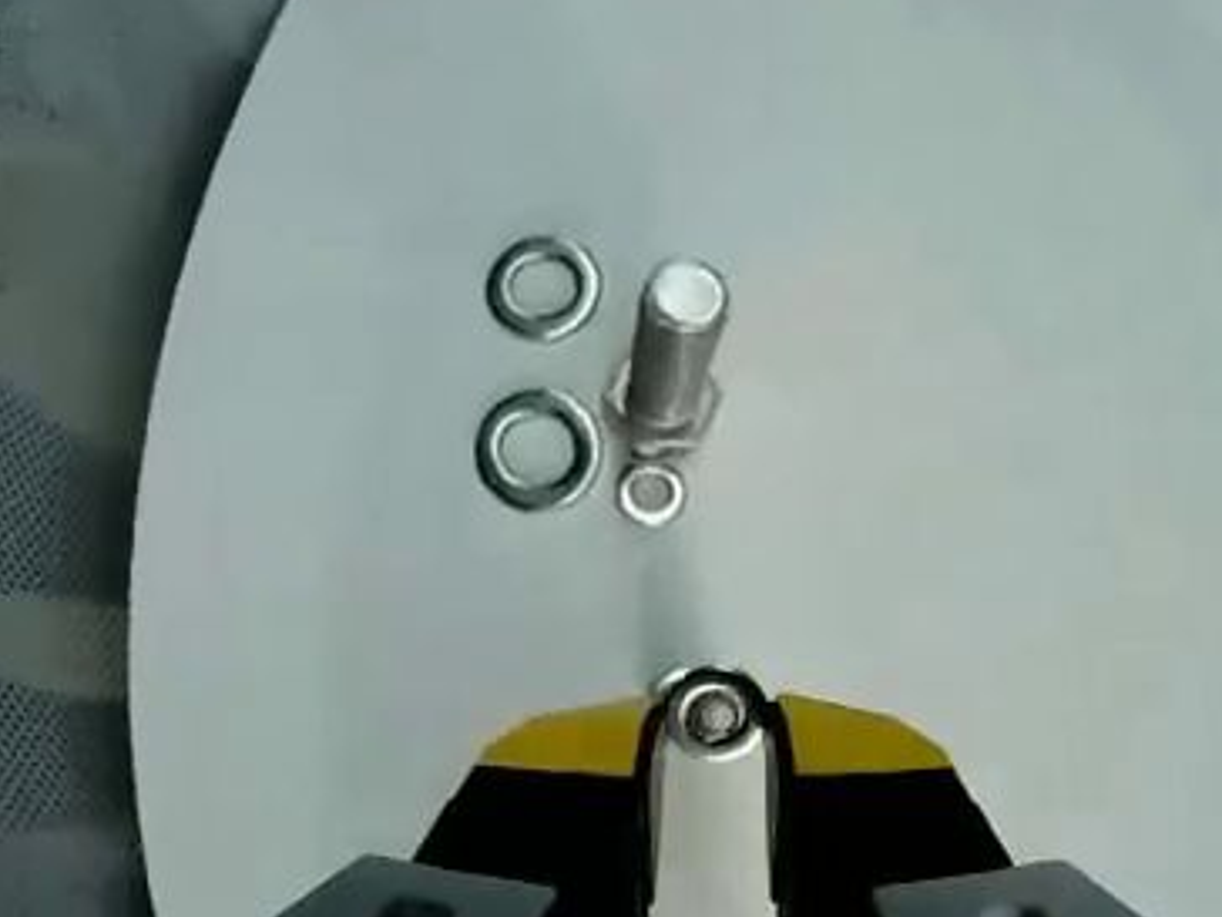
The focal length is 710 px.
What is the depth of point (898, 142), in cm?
26.8
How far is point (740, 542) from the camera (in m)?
0.199
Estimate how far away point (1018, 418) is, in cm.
22.5
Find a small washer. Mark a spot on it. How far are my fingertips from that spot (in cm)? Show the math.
Where the fingertips would meet: at (744, 675), depth ≈ 12.8 cm
Small washer: at (545, 250), depth ≈ 22.5 cm
Forward = object depth − fingertip depth = 22.5 − 12.8 = 9.7 cm
Right of the fingertips ≈ -5.7 cm
Down from the fingertips ≈ -9.9 cm
Distance = √(forward² + right² + down²) = √(9.7² + (-5.7)² + (-9.9)²) = 15.0 cm
